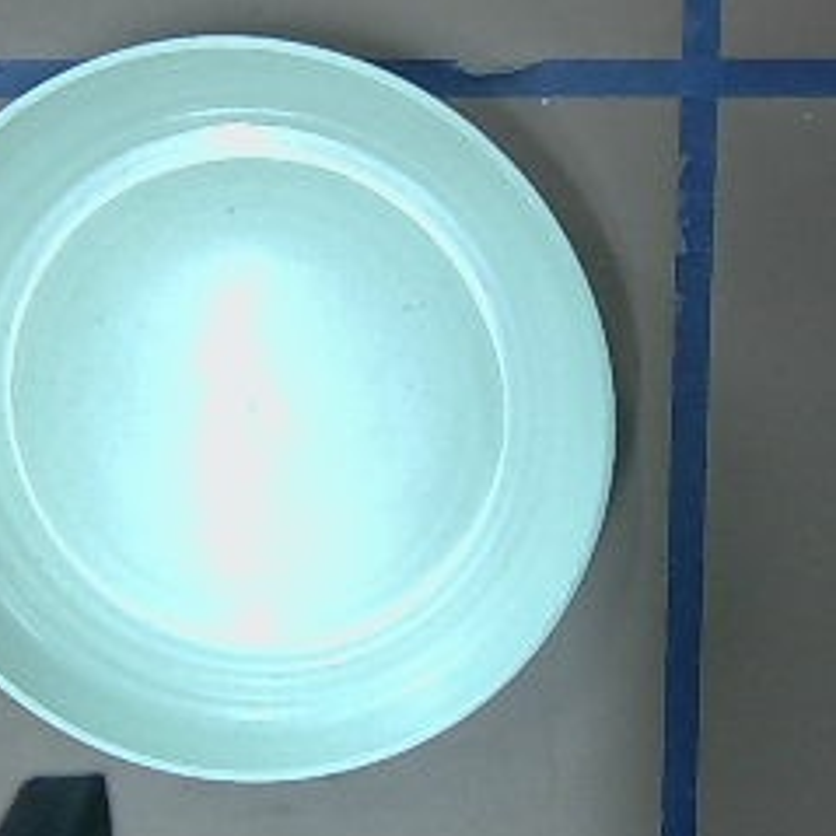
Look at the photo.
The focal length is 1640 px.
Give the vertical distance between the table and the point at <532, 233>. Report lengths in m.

0.016 m

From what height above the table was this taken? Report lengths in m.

0.434 m

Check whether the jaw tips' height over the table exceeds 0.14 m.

Yes

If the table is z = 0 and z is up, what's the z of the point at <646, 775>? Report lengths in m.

0.000 m

